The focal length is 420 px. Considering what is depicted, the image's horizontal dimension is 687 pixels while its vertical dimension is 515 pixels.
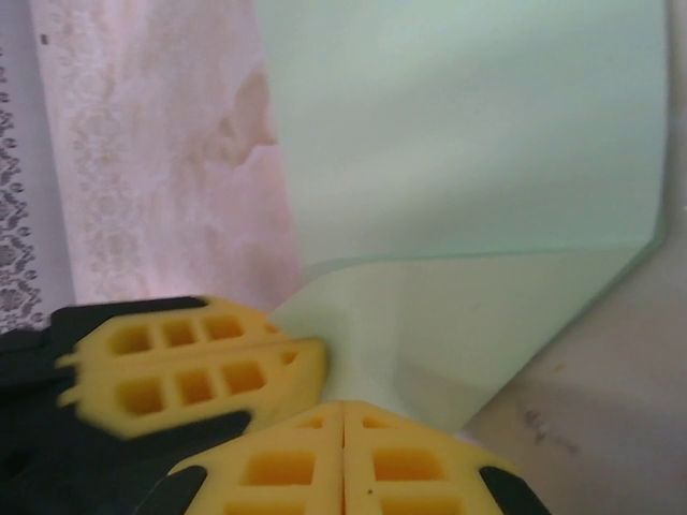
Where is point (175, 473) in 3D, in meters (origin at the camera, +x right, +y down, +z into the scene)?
(-0.025, 0.031, 0.062)

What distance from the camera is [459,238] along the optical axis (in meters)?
0.087

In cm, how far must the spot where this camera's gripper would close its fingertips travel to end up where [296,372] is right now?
1.9

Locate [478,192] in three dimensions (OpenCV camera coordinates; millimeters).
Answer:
(26, -14, 82)

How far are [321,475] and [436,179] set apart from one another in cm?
6.1

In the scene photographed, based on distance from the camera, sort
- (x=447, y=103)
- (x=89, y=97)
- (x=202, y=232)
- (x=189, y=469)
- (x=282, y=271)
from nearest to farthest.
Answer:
(x=189, y=469), (x=447, y=103), (x=282, y=271), (x=202, y=232), (x=89, y=97)

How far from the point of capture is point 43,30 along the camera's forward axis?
0.453 metres

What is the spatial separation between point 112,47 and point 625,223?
30.5cm

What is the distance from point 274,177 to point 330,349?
60 mm

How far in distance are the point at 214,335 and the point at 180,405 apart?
0.086ft

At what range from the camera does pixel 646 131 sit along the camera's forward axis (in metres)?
0.061

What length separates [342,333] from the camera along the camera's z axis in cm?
11.1

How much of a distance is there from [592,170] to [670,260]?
17mm

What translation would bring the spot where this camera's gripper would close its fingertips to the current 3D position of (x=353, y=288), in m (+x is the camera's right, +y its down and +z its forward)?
(0.002, -0.029, 0.016)

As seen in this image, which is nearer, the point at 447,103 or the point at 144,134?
the point at 447,103

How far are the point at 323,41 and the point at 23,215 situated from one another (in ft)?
1.964

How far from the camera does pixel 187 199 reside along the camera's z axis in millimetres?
198

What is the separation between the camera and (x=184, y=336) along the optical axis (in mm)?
112

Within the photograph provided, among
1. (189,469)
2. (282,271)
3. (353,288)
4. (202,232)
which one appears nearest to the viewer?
(189,469)

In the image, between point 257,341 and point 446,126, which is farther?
point 257,341

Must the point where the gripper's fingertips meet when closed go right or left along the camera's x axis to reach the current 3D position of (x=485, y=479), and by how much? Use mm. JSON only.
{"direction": "right", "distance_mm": 20}

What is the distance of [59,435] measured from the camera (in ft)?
0.269

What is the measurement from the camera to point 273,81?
132 mm

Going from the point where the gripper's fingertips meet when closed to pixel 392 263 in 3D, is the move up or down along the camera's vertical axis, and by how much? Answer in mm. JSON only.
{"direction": "up", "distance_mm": 35}

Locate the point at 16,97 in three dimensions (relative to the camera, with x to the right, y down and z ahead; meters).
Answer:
(-0.420, -0.212, 0.536)

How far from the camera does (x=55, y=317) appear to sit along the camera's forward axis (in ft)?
0.342
